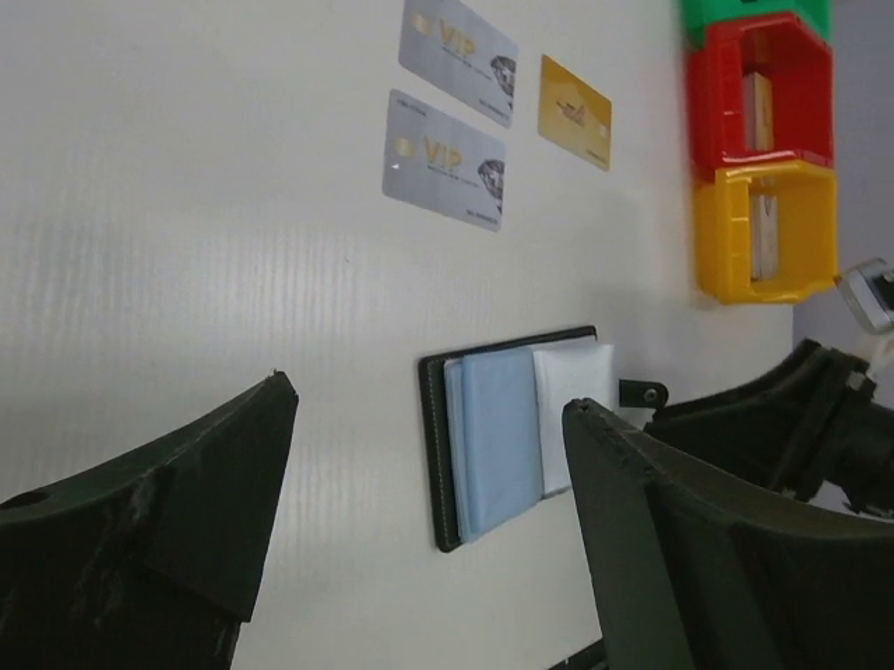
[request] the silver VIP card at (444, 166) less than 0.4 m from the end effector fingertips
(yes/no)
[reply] Yes.
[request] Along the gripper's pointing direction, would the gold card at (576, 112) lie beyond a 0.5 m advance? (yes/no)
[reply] No.
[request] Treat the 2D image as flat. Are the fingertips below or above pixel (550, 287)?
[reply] Below.
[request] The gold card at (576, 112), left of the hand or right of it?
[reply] Right.
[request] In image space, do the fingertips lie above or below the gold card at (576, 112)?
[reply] Below.
